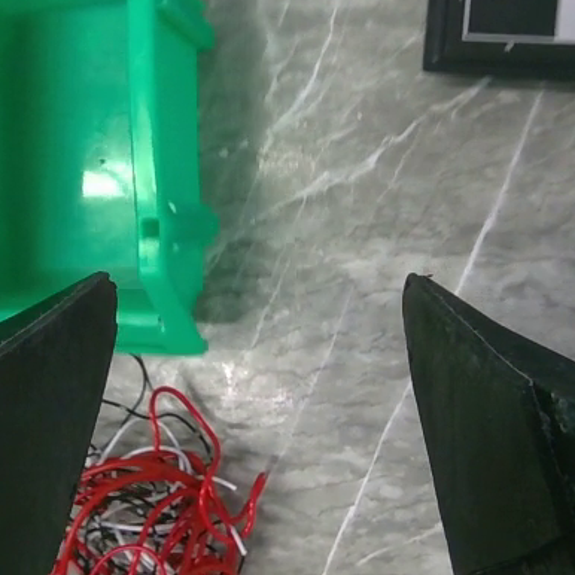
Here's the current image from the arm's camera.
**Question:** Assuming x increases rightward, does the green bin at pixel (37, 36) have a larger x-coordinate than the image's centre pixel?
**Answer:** no

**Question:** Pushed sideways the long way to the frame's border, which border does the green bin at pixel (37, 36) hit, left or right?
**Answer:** right

